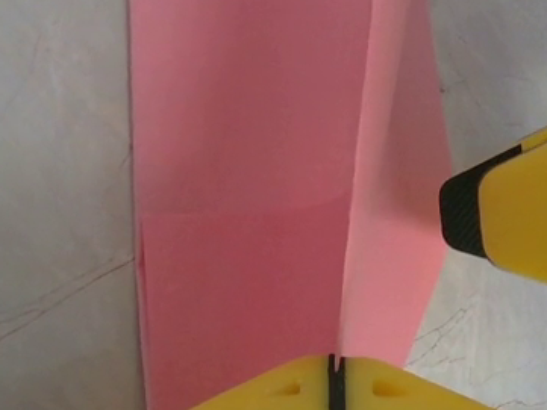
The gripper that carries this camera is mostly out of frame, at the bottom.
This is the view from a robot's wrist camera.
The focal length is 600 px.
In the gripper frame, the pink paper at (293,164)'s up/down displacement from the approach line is 17 millimetres up.
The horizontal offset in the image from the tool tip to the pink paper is 9 millimetres to the left.
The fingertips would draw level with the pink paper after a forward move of 47 millimetres.
